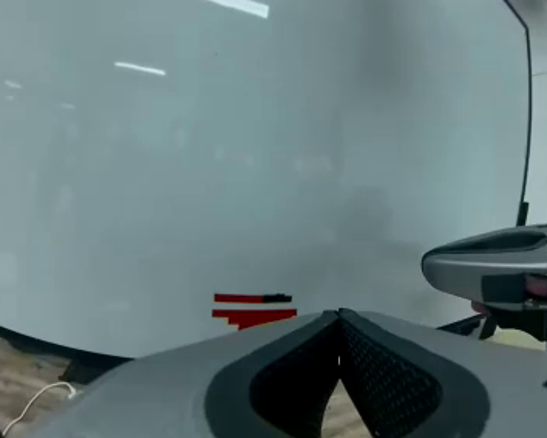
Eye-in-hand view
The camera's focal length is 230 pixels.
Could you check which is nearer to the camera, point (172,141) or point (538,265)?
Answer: point (538,265)
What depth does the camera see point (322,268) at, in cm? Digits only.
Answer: 29.7
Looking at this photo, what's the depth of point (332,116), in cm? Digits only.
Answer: 25.9
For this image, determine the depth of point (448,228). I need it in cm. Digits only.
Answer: 33.8
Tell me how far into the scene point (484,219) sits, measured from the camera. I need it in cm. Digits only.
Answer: 36.1
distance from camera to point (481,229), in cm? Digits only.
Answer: 36.5
